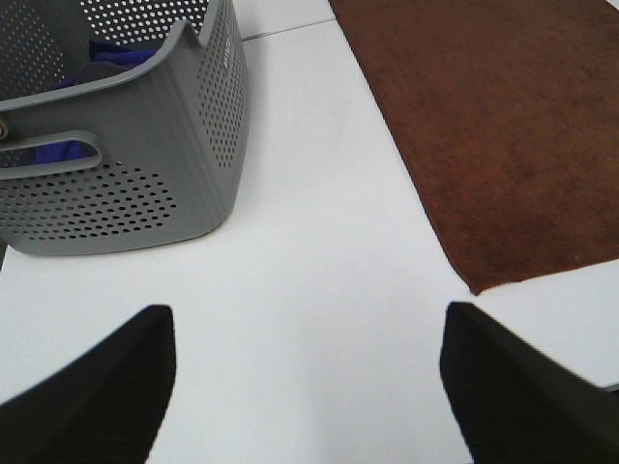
- point 472,16 compared to point 135,300, nearer: point 135,300
- distance from camera to point 397,51 (centimetres): 62.9
- estimated 3D distance, point 472,16 to point 187,449 (centimetres): 61.7
- 3D distance between point 52,347 and point 206,188 (centimetres): 19.3
- estimated depth of point 187,449 (centimetres): 35.2
- estimated 3D distance, point 135,300 to point 397,51 (centimetres): 44.3
